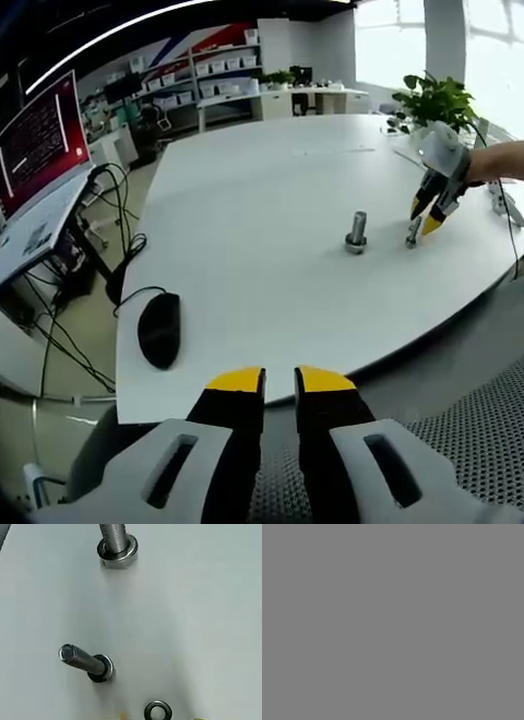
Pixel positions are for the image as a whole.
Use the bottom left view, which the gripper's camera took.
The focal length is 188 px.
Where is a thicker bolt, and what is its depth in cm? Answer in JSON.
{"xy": [114, 531], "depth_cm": 12.5}
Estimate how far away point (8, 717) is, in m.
0.124
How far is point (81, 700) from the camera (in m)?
0.131
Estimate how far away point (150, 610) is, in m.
0.151
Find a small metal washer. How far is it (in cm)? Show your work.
Pixel: (158, 713)
Endpoints: (143, 714), (172, 714)
Span in the image = 172 - 143 = 29 px
Real span ~ 2.0 cm
Depth = focal length * real span / span in the image = 188 * 2.0 / 29 = 13.0 cm
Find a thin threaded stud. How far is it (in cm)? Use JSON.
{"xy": [85, 663], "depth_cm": 9.3}
